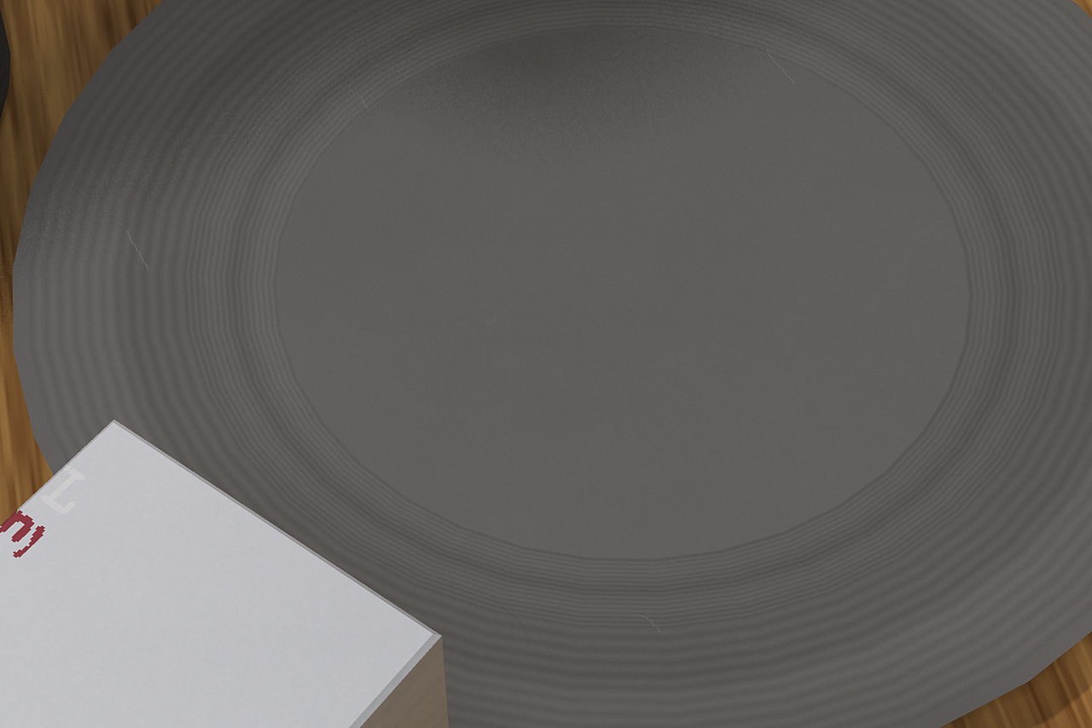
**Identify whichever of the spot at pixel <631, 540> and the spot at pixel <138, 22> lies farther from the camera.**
The spot at pixel <138, 22>.

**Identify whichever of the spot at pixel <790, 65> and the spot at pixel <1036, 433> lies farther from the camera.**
The spot at pixel <790, 65>.

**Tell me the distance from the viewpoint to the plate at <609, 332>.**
It's about 0.469 meters away.

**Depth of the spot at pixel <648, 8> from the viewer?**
It's 0.528 meters away.

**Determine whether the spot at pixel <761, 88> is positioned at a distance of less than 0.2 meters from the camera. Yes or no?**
No

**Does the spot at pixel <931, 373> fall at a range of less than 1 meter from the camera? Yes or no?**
Yes

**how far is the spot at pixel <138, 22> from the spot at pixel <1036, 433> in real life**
Straight line: 0.239 meters.

